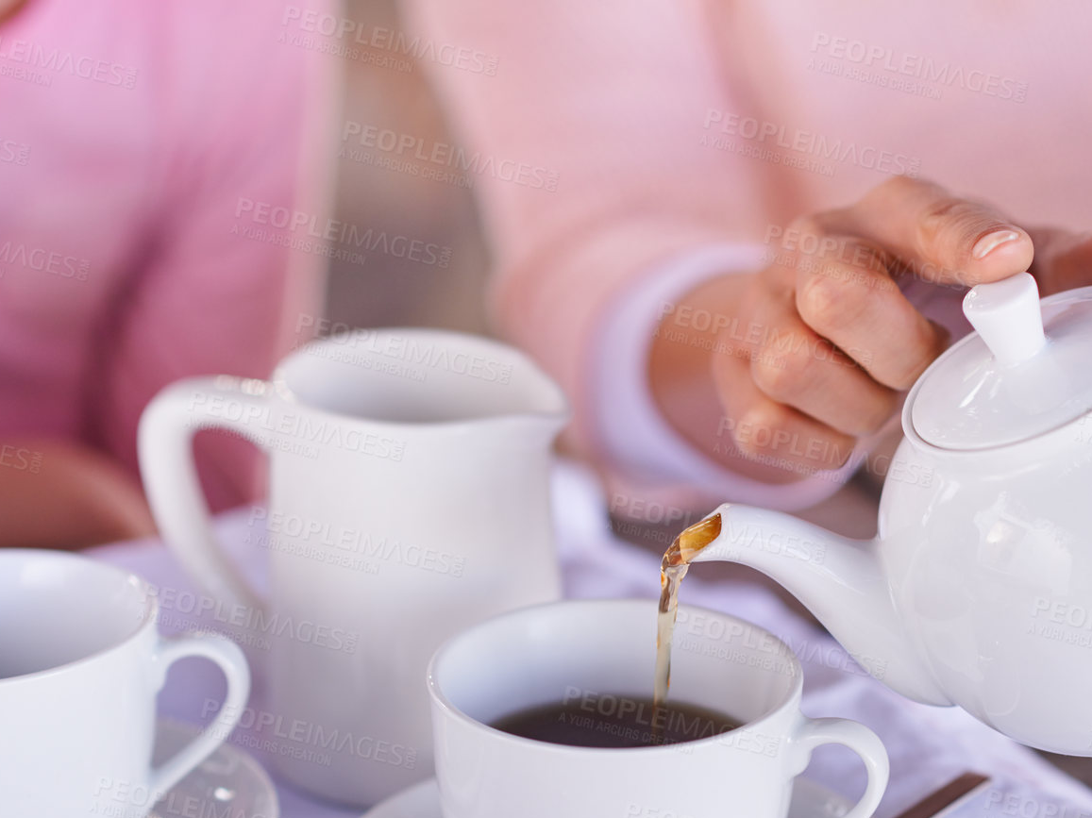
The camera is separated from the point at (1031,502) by 467 mm.
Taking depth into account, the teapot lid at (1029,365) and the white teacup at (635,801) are 147 mm apart.
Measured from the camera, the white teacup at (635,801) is 477 mm away.
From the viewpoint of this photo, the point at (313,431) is 566 mm away.
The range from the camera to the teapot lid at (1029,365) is 484 mm.
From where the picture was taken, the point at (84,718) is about 509 mm away.
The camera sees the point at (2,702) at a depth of 492 mm.
